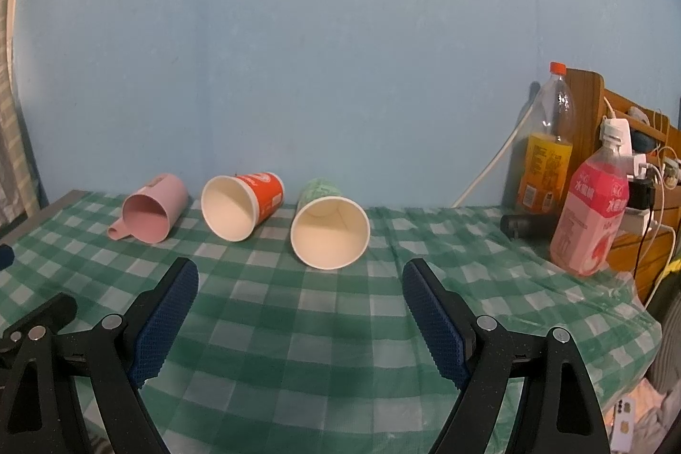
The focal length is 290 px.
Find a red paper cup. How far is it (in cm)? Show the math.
Location: (234, 203)
Edge pixels: (202, 210), (280, 204)
Span in the image = sqrt((280 - 202)^2 + (210 - 204)^2) = 78 px
Actual span ≈ 11.1 cm
Depth = focal length * actual span / span in the image = 290 * 11.1 / 78 = 41.3 cm
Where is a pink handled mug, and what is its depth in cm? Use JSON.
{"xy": [147, 214], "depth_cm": 39.8}
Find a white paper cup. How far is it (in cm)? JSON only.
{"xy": [330, 227], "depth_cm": 37.1}
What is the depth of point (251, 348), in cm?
21.6
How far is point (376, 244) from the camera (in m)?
0.36
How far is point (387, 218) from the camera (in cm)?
42.6
